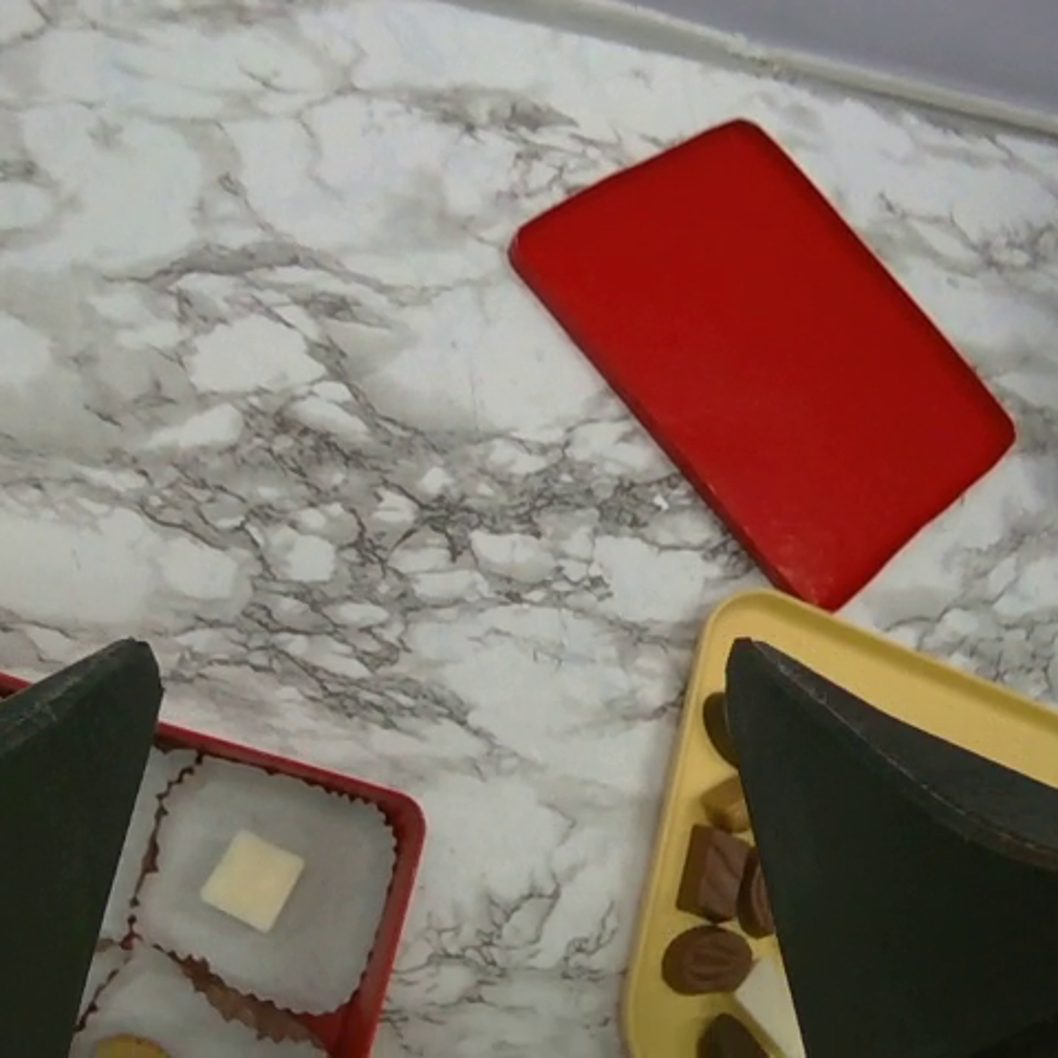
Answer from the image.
Q1. How broad is the cream square at pixel (252, 880)?
A1. 28 millimetres.

Q2. Any idea how far the cream square at pixel (252, 880) is from the tray at pixel (940, 699)?
A2. 335 millimetres.

Q3. Please identify which of the tray at pixel (940, 699) and the cream square at pixel (252, 880) is nearest the camera.
A3. The cream square.

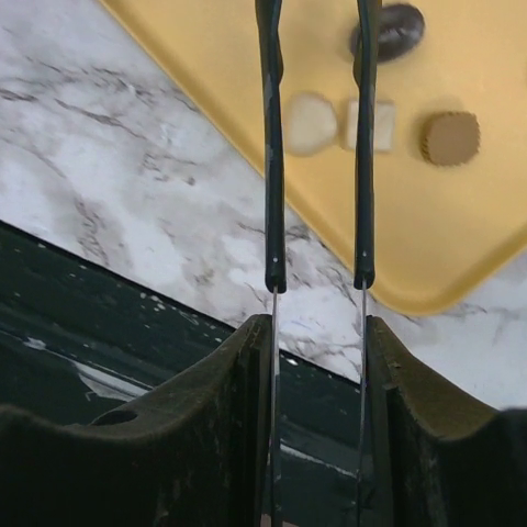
Q4. How broad is the tan round chocolate at pixel (451, 129)?
A4. 29 millimetres.

Q5. Any idea how far the yellow tray at pixel (464, 214) is from the tan round chocolate at pixel (451, 129)?
A5. 55 millimetres.

